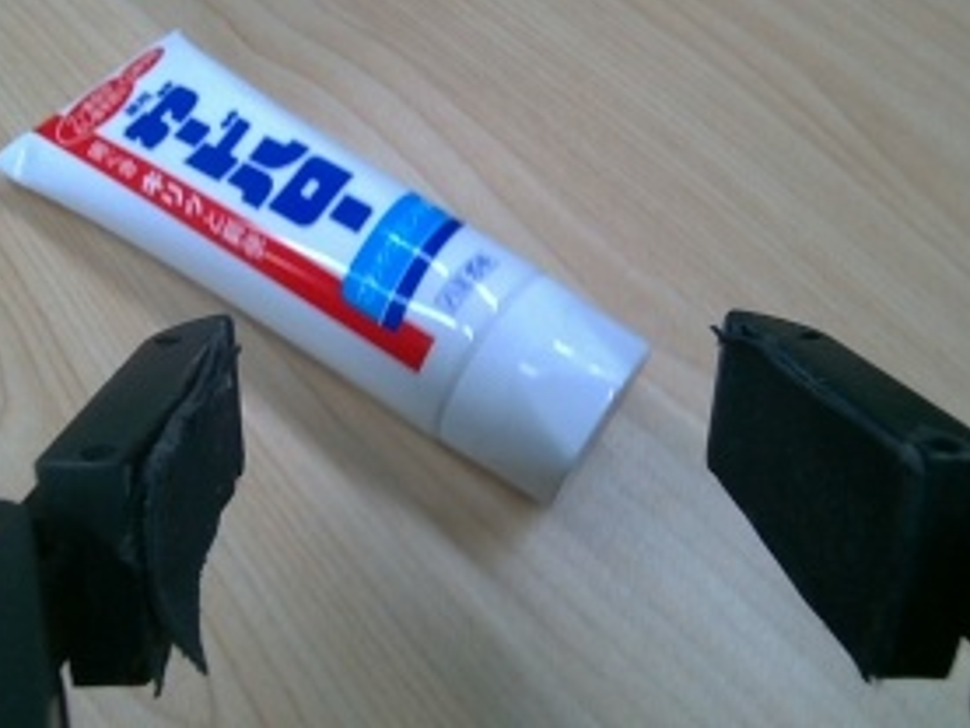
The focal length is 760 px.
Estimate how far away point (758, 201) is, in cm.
20.7
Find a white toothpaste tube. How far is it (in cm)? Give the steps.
Pixel: (173, 159)
Edges: (275, 331), (373, 170)
Span in the image = sqrt((373 - 275)^2 + (331 - 170)^2) = 188 px
Real span: about 3.9 cm
Depth = focal length * real span / span in the image = 760 * 3.9 / 188 = 15.8 cm
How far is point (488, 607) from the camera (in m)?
0.15
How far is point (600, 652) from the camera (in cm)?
14.9
